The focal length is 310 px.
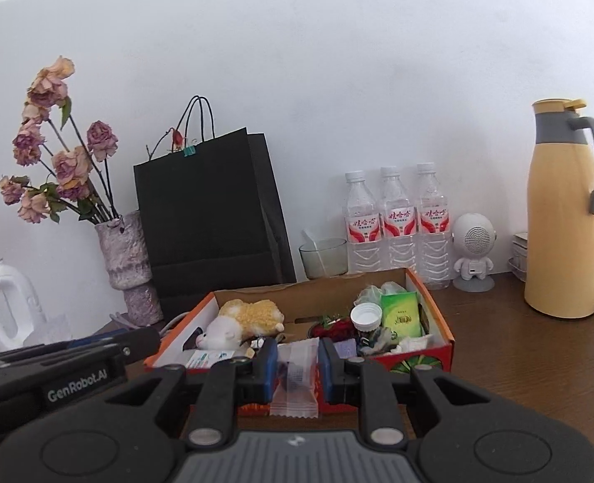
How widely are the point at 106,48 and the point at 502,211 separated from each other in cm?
99.1

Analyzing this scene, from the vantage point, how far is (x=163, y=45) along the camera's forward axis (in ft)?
1.802

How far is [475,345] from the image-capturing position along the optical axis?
1.084 feet

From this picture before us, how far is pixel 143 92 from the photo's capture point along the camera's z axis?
22.89 inches

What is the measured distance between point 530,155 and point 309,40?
18.89 inches

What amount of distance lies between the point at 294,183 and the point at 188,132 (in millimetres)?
241

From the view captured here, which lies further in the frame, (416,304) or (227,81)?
(227,81)

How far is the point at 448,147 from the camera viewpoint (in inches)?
19.70

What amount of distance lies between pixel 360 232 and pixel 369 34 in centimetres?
38.0

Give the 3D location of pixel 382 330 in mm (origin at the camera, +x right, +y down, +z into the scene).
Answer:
(101, 104, 345)

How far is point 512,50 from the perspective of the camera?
42.0 cm

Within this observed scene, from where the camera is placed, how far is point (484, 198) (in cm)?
50.6

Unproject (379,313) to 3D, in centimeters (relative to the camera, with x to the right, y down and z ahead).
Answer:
(10.5, 9.0, 37.7)

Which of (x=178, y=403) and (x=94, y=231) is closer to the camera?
(x=178, y=403)

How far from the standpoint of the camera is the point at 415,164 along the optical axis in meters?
0.519

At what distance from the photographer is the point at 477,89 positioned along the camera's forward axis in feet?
1.513

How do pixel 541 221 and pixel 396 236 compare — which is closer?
pixel 541 221

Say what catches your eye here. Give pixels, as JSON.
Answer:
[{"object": "clear-wrapped candy", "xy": [295, 383]}]
